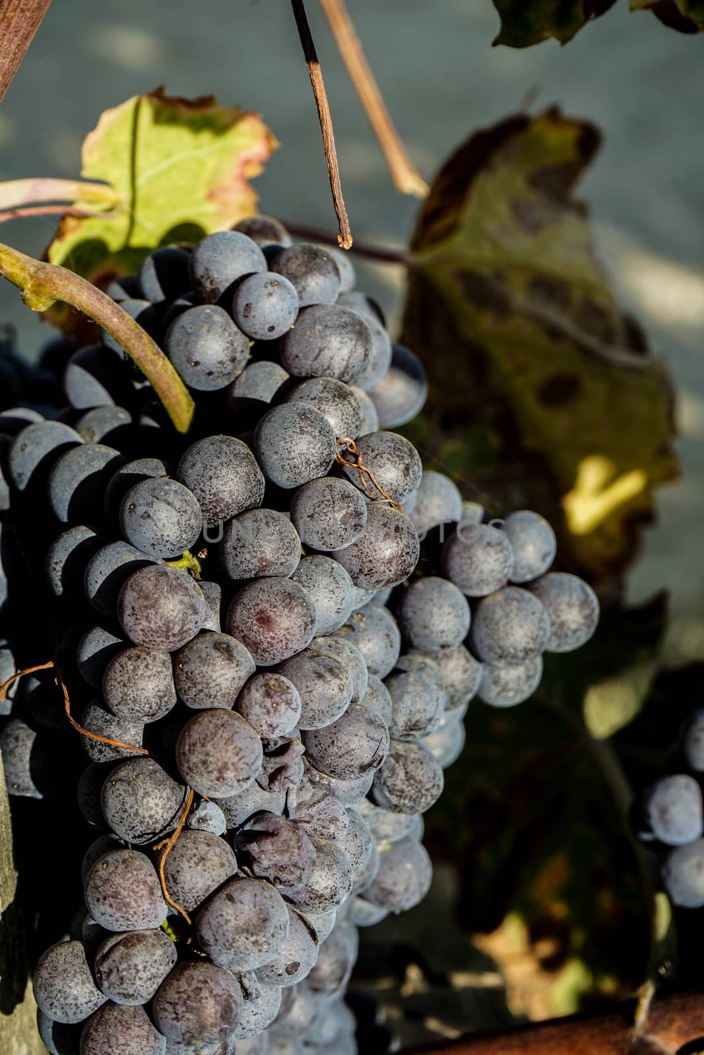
The brown tendril at (x=168, y=849) has a depth from the camera of 225 millimeters.
The dark purple grape at (x=243, y=924) is approximately 15 millimeters in width.
The camera is separated from the curled tendril at (x=363, y=473) by 246 millimeters.
Measured in 3D, the distance from the curled tendril at (x=363, y=473) to the dark purple grape at (x=243, y=924) is 76 millimeters.
